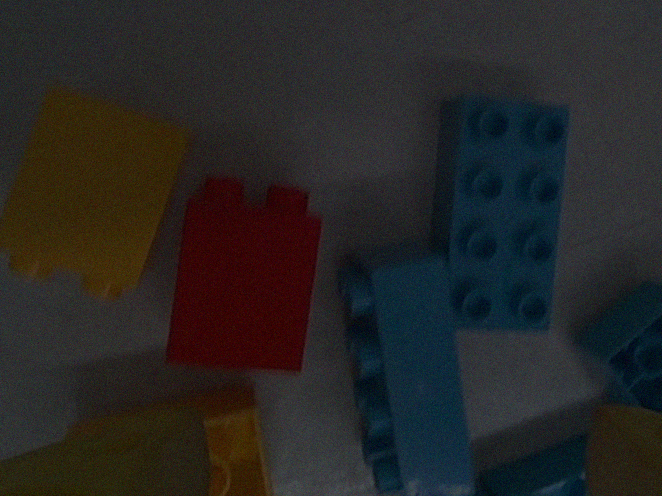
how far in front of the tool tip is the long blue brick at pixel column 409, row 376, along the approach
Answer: roughly 2.5 inches
